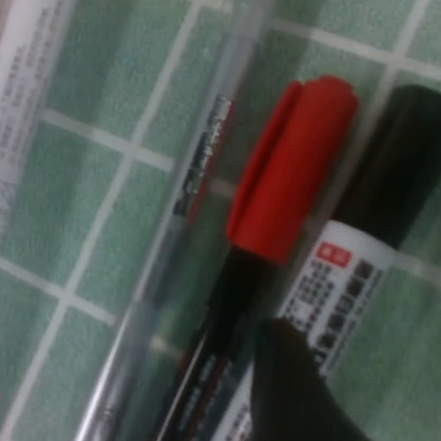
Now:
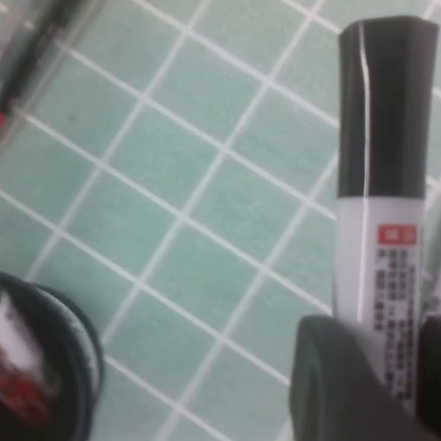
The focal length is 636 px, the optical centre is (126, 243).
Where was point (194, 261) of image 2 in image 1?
out of view
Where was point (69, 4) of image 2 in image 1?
[234, 304]
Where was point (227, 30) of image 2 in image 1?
out of view
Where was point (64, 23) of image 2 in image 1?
[230, 338]
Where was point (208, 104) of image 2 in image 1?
out of view
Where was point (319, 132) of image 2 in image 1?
out of view
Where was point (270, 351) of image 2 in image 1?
out of view
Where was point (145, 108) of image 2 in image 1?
out of view
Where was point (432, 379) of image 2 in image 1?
on the gripper
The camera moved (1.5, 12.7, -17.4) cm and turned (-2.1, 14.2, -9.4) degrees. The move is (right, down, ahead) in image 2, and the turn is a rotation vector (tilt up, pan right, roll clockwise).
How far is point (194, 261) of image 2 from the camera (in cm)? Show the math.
Match in image 1: out of view, so can't triangulate
Depth ≈ 31.6 cm
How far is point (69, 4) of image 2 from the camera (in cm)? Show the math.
Match in image 1: (234, 304)
Lens distortion: small
Without the rotation = (234, 304) rotated by (2.1, -14.2, 9.4) degrees = (66, 284)
Parallax in y = 284 − 4 = 280 px
Pixels from centre = 284 − 243 = 41 px
Depth = (focal length × move down − pixels from centre × move ahead) / parallax = (636 × 12.7 − 41 × (-17.4)) / 280 = (8077.2 − (-713.4)) / 280 = 8790.6 / 280 = 31.4 cm
